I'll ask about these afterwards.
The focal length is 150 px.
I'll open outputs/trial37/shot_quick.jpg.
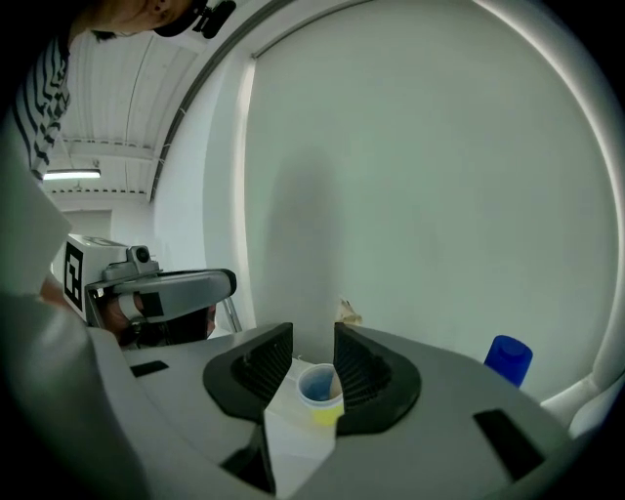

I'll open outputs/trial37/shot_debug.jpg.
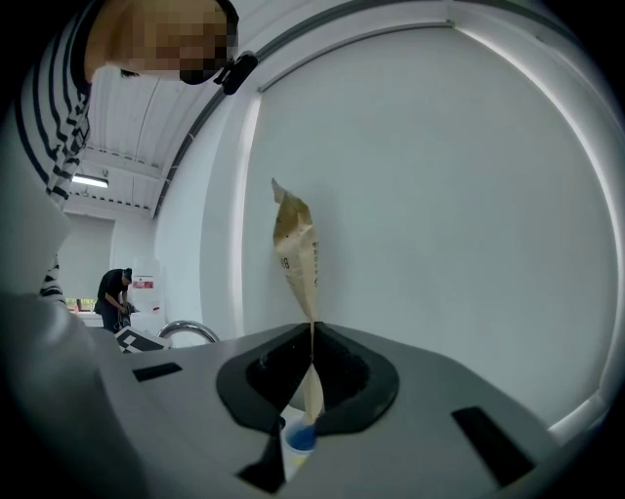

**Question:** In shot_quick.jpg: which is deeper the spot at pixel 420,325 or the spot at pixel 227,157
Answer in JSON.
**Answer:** {"answer": "spot at pixel 227,157"}

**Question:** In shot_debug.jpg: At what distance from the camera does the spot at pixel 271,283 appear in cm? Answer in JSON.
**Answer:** {"answer_cm": 47.7}

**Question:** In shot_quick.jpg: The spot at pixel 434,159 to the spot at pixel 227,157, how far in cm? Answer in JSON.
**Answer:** {"answer_cm": 72.5}

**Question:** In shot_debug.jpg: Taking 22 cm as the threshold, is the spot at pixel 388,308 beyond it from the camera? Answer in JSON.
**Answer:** {"answer": true}

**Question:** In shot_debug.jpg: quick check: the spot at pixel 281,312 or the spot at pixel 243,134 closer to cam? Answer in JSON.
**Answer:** {"answer": "spot at pixel 281,312"}

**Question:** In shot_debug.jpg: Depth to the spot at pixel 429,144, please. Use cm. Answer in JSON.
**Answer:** {"answer_cm": 27.6}

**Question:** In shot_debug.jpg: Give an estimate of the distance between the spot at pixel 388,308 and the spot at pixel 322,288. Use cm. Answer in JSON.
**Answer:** {"answer_cm": 17.0}

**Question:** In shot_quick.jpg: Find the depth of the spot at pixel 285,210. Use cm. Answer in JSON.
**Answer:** {"answer_cm": 45.8}

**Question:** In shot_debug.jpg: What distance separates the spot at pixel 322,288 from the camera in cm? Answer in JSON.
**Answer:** {"answer_cm": 38.5}

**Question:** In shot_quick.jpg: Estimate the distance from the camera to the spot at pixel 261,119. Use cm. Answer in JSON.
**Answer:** {"answer_cm": 50.6}

